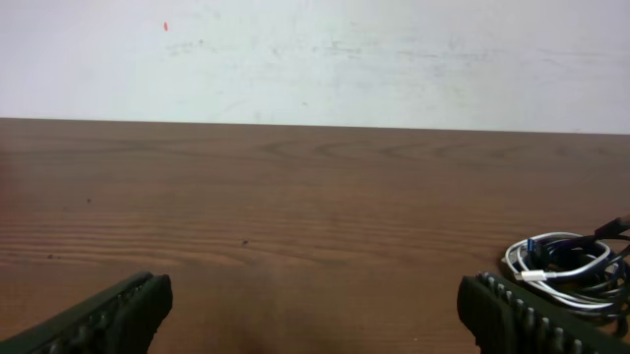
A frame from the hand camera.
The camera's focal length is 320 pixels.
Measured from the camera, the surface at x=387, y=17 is 52.8 centimeters away.
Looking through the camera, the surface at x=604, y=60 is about 59.0 centimeters away.
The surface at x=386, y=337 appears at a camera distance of 25.9 centimeters.
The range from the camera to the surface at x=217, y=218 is 37.1 centimeters.
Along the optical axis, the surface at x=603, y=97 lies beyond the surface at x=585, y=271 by 36.6 centimeters.
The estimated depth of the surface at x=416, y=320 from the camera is 27.4 centimeters.
